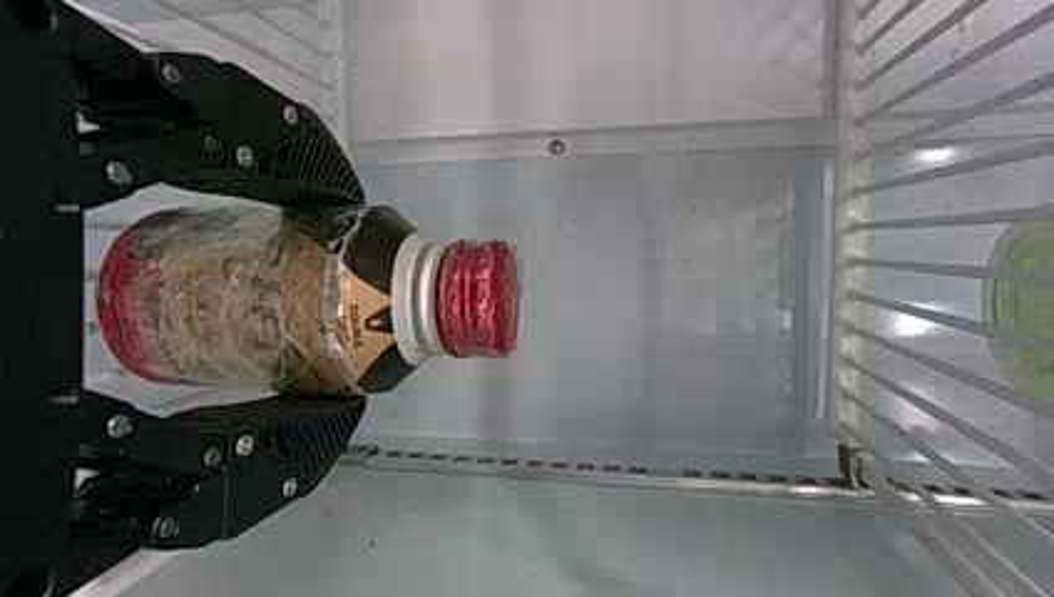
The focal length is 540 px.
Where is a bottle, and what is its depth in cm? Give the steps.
Position in the image: (287, 302)
Opposite edges: (98, 300), (518, 300)
Span in the image = 518 - 98 = 420 px
Physical span ~ 13.9 cm
Distance = focal length * physical span / span in the image = 540 * 13.9 / 420 = 17.9 cm
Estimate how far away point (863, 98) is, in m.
0.261
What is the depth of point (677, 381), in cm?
31.4
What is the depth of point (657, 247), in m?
0.311
